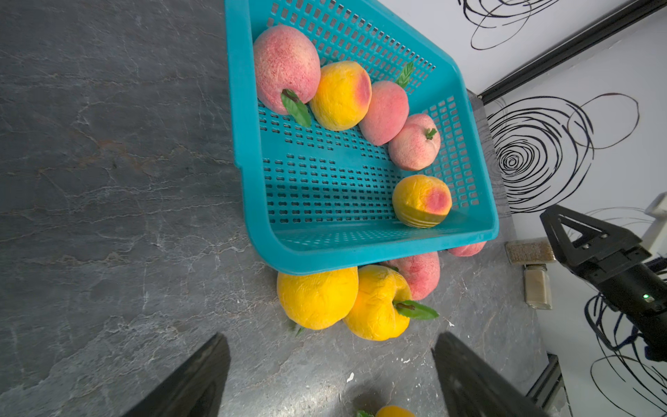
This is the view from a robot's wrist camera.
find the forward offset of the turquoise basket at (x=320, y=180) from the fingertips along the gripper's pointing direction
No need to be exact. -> approx. 215 millimetres
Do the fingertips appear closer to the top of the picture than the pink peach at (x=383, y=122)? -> no
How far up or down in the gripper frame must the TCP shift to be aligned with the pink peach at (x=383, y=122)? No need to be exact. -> up: 47 millimetres
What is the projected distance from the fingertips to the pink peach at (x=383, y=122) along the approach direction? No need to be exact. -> approx. 262 millimetres
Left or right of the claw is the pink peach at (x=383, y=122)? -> right
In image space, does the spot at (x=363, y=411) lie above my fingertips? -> no
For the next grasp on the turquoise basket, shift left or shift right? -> left
